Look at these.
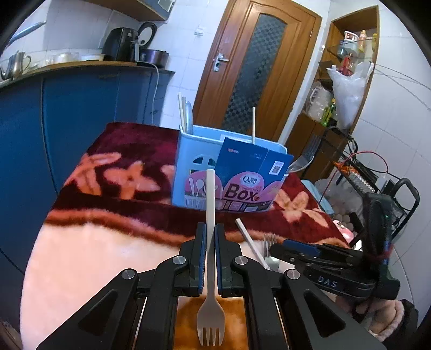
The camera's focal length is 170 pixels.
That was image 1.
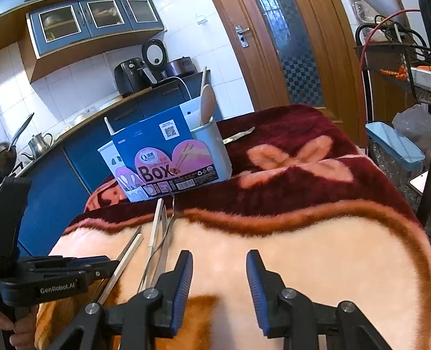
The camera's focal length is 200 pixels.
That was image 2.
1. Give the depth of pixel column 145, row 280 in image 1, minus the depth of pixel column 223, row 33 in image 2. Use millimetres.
-1194 millimeters.
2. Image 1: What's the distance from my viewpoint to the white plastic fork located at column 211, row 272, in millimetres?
115 millimeters.
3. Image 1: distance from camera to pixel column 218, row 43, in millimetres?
1041 millimeters.
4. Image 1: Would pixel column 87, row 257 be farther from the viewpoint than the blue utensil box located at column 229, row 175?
No.
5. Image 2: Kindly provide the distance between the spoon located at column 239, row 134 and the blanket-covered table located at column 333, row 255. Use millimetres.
314 millimeters.
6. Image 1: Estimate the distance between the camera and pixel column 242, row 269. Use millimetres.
71 millimeters.
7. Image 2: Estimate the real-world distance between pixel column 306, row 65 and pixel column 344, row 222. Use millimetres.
1384 millimeters.
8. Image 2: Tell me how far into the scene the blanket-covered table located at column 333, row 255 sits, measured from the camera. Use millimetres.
125 millimeters.
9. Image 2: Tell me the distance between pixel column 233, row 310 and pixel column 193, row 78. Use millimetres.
1505 millimeters.
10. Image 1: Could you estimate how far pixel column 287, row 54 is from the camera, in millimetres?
1019 millimeters.
